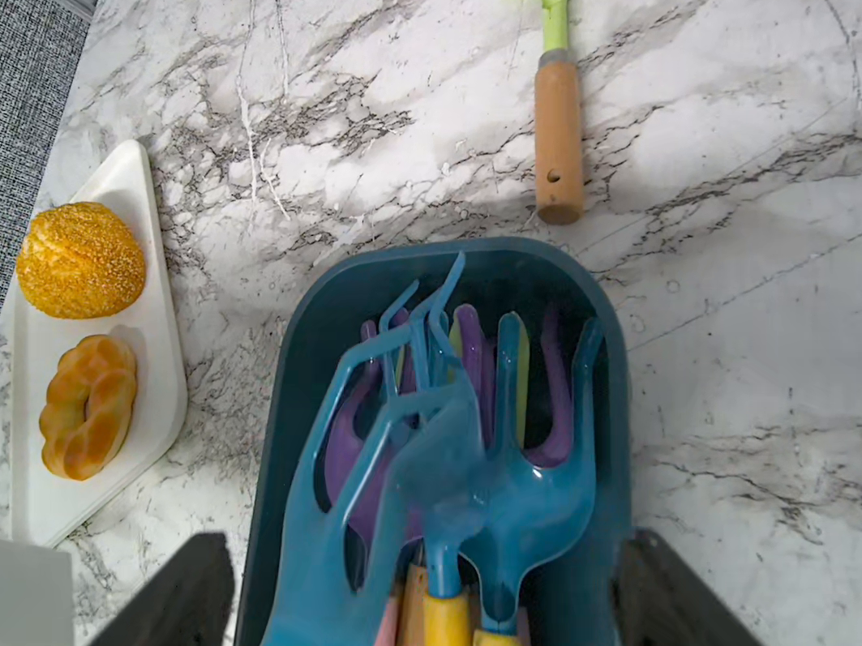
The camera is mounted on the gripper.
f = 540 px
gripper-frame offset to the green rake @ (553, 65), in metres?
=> Looks like 0.068 metres to the right, 0.045 metres up and 0.239 metres forward.
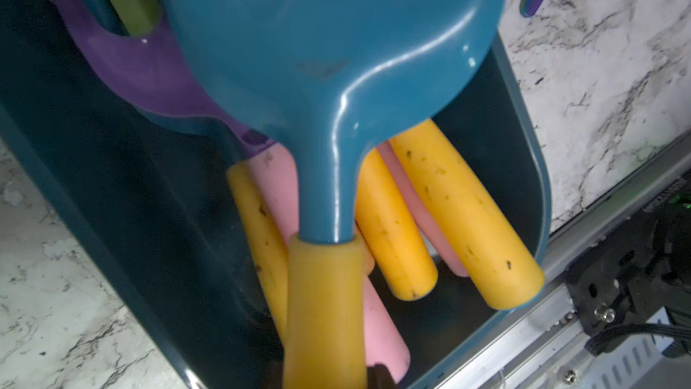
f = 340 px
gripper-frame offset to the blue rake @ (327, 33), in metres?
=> Looks like 0.002 metres to the right, 0.083 metres up and 0.007 metres forward.
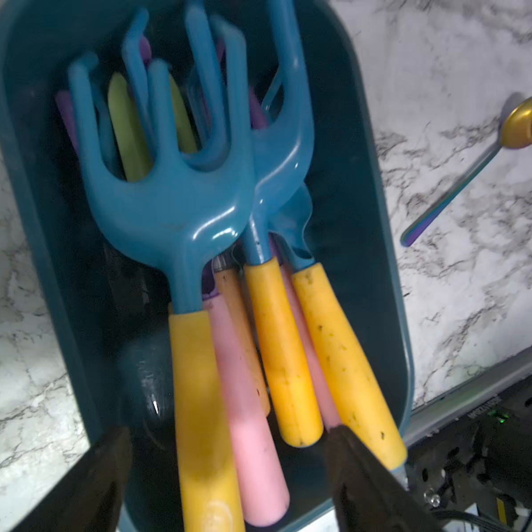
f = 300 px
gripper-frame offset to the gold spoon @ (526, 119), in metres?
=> Looks like 0.273 metres to the right, 0.082 metres up and 0.234 metres forward.
